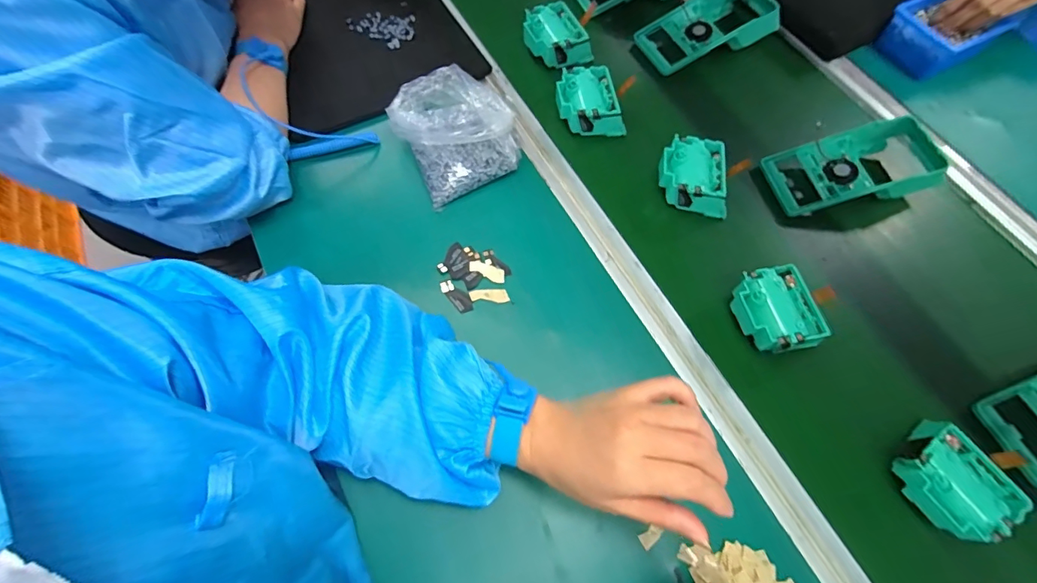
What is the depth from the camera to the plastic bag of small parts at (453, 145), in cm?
48.6
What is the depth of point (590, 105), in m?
0.514
